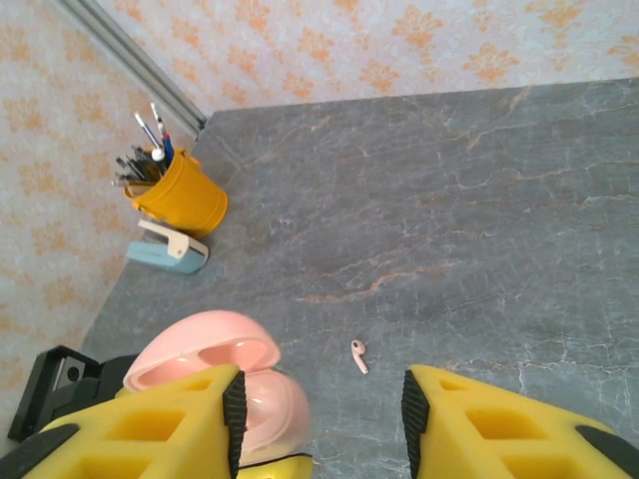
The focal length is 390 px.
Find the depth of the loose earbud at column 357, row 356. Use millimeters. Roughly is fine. 387
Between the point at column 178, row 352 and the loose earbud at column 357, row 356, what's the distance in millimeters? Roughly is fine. 298
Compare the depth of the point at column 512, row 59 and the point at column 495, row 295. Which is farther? point at column 512, row 59
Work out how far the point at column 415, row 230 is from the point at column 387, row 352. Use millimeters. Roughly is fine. 137
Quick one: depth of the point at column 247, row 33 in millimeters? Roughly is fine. 552
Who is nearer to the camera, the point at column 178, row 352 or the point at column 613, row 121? point at column 178, row 352
